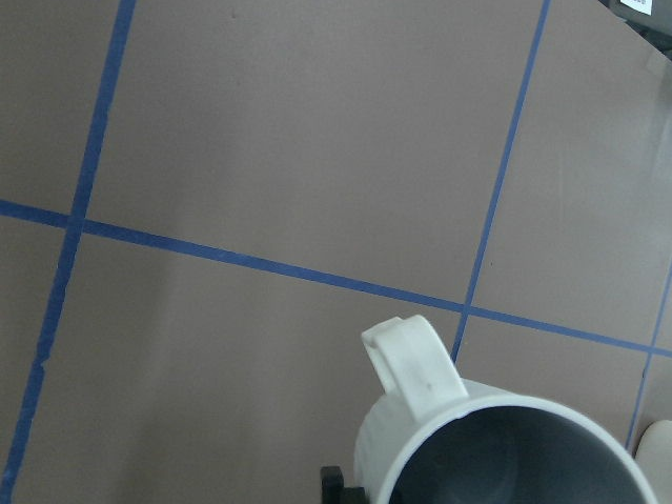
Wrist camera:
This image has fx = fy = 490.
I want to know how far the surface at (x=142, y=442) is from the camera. roughly 38.8cm
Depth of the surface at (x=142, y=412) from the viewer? roughly 38.6cm
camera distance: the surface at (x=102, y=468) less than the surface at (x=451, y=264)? yes
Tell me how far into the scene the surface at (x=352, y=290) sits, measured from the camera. roughly 46.9cm
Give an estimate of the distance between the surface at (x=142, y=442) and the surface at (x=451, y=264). roughly 33.9cm
